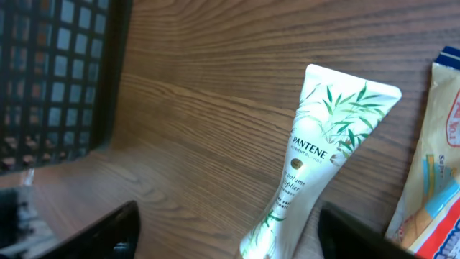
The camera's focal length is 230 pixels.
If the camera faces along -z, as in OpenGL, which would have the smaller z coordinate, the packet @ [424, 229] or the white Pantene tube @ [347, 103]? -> the white Pantene tube
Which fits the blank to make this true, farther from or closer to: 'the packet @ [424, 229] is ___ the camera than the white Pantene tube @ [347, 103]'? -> closer to
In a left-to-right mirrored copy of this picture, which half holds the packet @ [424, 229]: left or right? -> left
